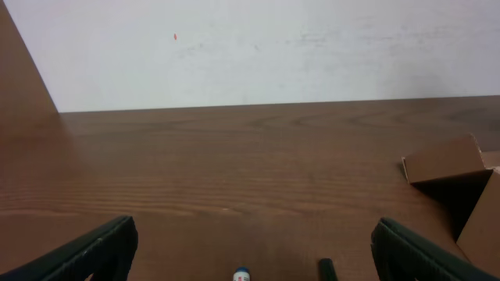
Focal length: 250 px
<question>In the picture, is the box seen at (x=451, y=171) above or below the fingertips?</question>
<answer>above</answer>
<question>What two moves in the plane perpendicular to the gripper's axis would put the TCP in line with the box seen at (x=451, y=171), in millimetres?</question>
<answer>209 to the right; 72 down</answer>
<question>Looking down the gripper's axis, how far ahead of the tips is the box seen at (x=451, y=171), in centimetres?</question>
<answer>15.1</answer>
